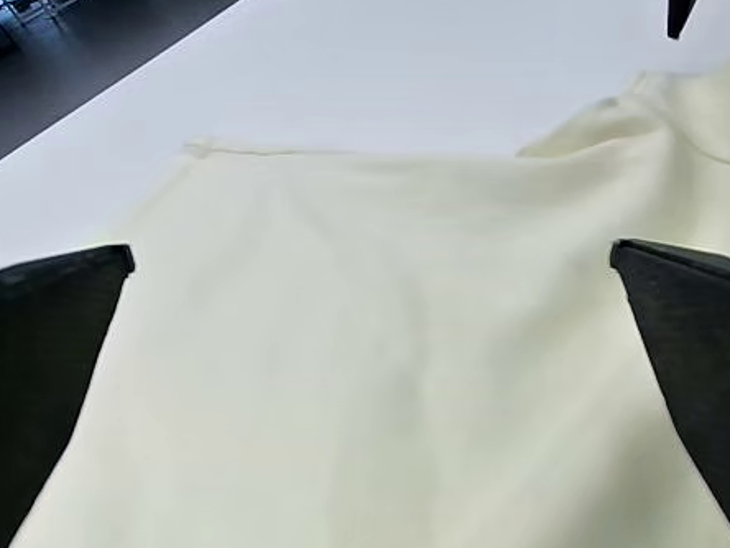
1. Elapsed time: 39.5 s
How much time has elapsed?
The elapsed time is 39.5 seconds.
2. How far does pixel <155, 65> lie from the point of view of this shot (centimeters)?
About 52.8 cm.
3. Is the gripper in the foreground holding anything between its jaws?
No, its two black jaws are wide open and not gripping anything.
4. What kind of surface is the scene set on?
It is a smooth white surface, like a tabletop.
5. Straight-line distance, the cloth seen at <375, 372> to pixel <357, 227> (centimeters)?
It comes to 8.1 cm.
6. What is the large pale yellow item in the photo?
It is a piece of fabric that looks like a garment, probably a shirt.
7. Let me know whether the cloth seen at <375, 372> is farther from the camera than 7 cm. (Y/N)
Y
